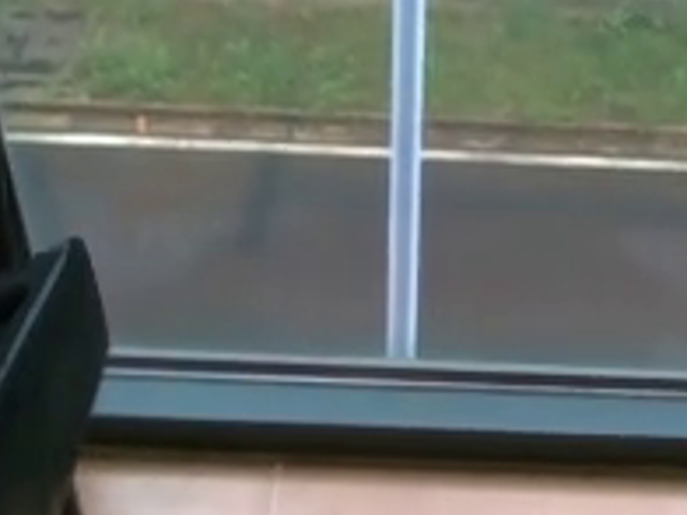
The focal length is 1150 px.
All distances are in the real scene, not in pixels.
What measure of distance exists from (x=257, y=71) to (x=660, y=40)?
0.441 m

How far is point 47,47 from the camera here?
1278 millimetres

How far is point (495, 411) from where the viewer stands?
4.796ft

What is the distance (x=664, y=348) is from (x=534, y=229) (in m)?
0.265

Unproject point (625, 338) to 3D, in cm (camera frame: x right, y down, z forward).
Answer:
(37.4, 10.7, 148.6)

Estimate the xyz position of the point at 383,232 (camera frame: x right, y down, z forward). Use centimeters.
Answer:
(5.2, -2.9, 142.1)

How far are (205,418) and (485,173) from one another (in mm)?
471

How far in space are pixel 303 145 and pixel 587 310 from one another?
429mm

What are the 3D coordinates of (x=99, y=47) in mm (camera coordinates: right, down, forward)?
(-261, -227, 1287)

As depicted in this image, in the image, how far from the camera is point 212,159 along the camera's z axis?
1375mm

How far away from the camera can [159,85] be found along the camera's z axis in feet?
4.321

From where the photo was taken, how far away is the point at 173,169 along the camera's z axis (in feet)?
4.560

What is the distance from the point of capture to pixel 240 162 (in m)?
1.372

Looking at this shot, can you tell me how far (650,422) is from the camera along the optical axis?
143.6 cm

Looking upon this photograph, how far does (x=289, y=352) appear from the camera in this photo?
1551 mm

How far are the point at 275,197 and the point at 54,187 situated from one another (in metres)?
0.263

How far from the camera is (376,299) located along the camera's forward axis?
148.9 cm

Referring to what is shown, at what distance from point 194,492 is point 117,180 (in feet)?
1.288
